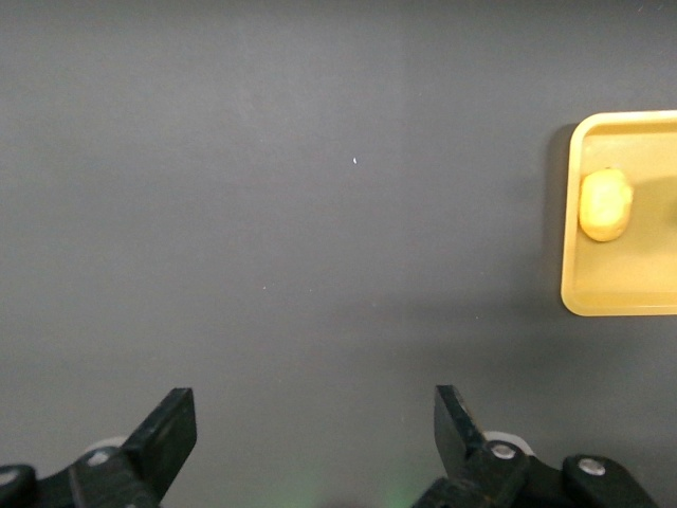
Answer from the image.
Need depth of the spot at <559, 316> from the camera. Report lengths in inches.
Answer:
23.2 inches
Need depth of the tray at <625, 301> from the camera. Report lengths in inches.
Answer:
22.6 inches
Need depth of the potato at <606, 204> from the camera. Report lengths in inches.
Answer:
20.1 inches
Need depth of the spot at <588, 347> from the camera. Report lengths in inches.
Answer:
23.5 inches
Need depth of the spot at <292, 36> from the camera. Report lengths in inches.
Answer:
20.9 inches
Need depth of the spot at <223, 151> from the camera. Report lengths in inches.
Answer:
22.2 inches
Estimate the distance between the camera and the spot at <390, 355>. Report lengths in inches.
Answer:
24.1 inches
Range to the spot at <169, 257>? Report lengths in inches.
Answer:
23.5 inches
